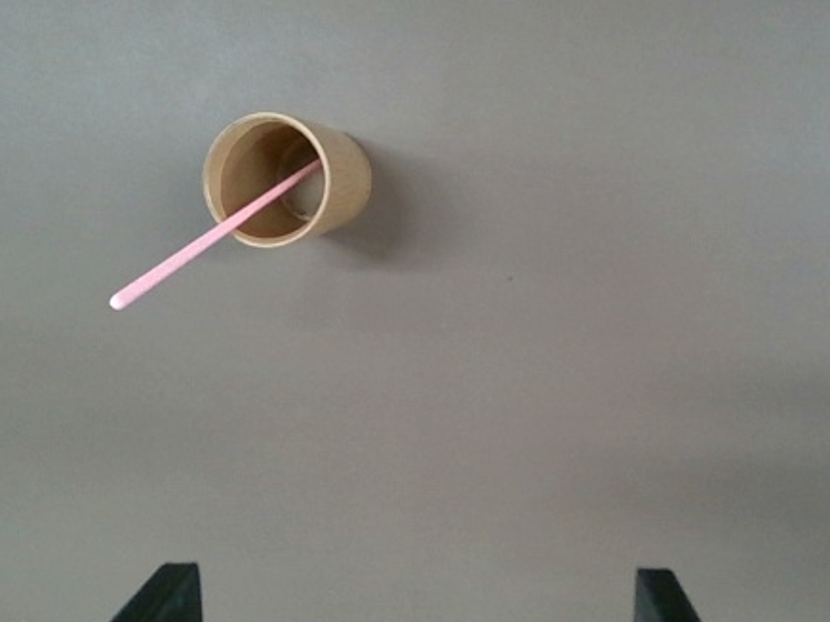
(1) If a plan requires the tan cup at (261, 147) to be right of the gripper in the camera view, is that requirement met? Answer in JSON.
Solution: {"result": "no"}
(2) Looking at this photo's reflection in a mirror, which side of the picture is the pink chopstick at (176, 261) on, right or left? Answer in JSON.
Solution: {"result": "right"}
(3) If the left and right halves of the photo were swapped, would the pink chopstick at (176, 261) end up in the left half? Answer in JSON.
Solution: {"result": "no"}
(4) If the tan cup at (261, 147) were slid left in the camera's view with the gripper held still, would the two get closer? Answer in JSON.
Solution: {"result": "no"}
